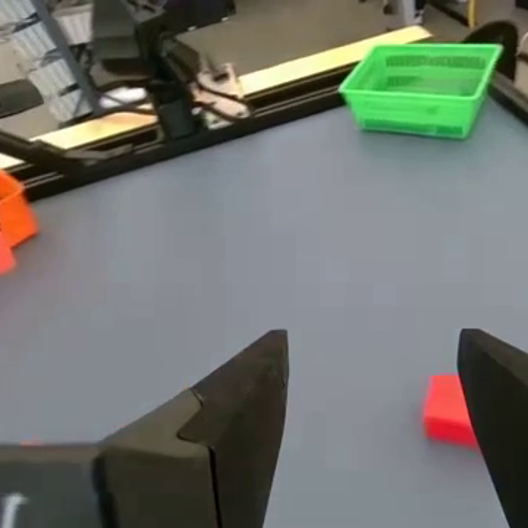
Project the fingertip-to-pink-red block vector onto the approach axis: how long is it? Use millimetres.
=> 130
What lateral offset do the fingertips have to make up to be aligned with the pink-red block? Use millimetres.
=> right: 58
